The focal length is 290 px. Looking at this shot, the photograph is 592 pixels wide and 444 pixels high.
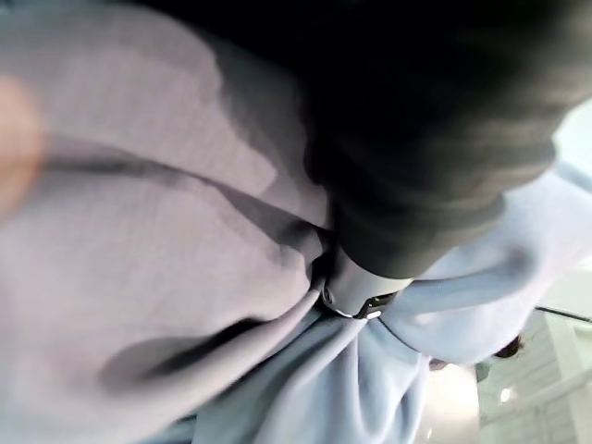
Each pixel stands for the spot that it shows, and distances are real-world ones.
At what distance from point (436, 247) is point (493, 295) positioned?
42 millimetres

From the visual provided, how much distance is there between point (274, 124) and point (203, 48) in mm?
18

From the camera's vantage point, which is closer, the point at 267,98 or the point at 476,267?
the point at 267,98

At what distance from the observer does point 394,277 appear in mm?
75

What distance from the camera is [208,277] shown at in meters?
0.07

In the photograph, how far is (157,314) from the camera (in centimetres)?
6.6

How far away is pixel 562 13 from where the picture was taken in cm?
3.9

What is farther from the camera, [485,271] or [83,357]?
[485,271]

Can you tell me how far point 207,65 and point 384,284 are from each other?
0.06m

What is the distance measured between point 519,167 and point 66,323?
100 millimetres

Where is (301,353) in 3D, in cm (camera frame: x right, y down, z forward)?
(0.0, 3.6, 9.0)

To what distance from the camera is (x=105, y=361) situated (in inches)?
2.65

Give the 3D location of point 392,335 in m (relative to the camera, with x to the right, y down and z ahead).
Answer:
(0.035, 0.038, 0.113)

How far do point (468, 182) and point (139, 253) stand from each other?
2.77 inches

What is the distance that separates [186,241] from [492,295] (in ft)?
0.31

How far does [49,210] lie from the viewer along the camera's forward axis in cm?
5.3

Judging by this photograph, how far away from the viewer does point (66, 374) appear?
6.4 cm

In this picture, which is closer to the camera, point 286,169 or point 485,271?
point 286,169

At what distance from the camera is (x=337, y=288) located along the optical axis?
86mm

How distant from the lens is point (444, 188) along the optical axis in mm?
61

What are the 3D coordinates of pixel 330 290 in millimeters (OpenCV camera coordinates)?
(9, 16, 90)
